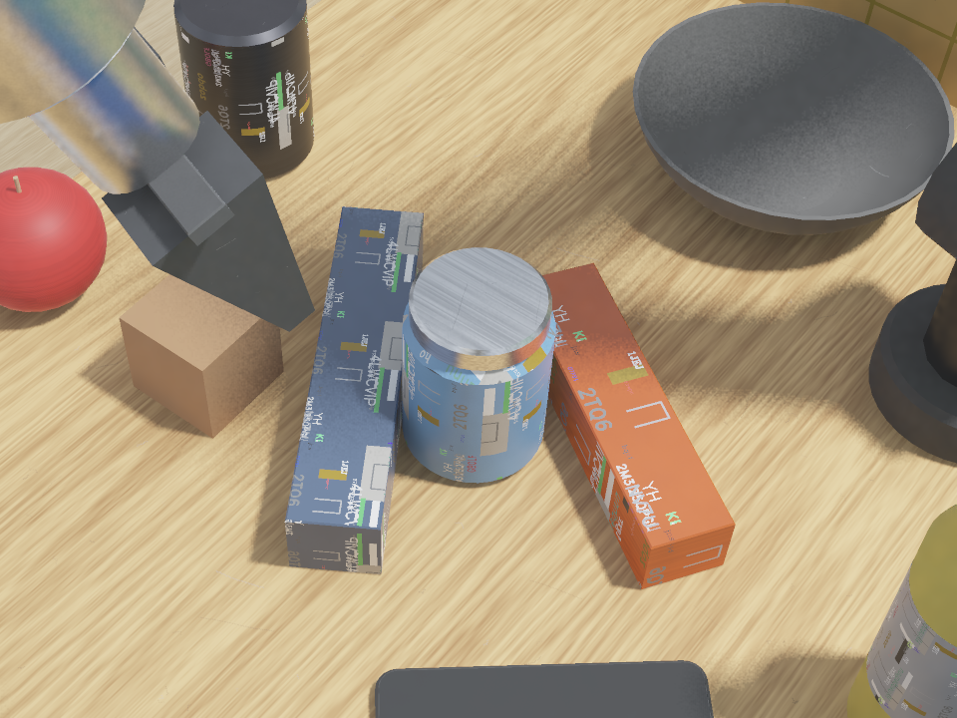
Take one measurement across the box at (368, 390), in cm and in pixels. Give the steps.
Actual span ≈ 4.7 cm
Edges: (310, 383), (402, 395)
Span in pixels = √((402 - 310)² + (395 - 383)²) = 93 px
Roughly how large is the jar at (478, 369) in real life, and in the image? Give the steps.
Actual span ≈ 12.1 cm
Edges: (477, 482), (480, 247)
Span in pixels = √((480 - 477)² + (482 - 247)²) = 235 px
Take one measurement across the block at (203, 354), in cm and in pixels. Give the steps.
Actual span ≈ 8.3 cm
Edges: (131, 307), (260, 392)
Span in pixels = √((260 - 131)² + (392 - 307)²) = 154 px
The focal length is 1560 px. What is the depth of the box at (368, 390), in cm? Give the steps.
Distance = focal length × actual span / span in pixels = 1560 × 4.7 / 93 = 78.8 cm
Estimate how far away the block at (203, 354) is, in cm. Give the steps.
Distance = focal length × actual span / span in pixels = 1560 × 8.3 / 154 = 84.1 cm
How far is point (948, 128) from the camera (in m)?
0.911
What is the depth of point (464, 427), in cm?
76.1
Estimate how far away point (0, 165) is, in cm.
183.4
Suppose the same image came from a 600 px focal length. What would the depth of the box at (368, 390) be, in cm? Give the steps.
Distance = focal length × actual span / span in pixels = 600 × 4.7 / 93 = 30.3 cm
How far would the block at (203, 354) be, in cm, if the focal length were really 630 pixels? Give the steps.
Distance = focal length × actual span / span in pixels = 630 × 8.3 / 154 = 34.0 cm
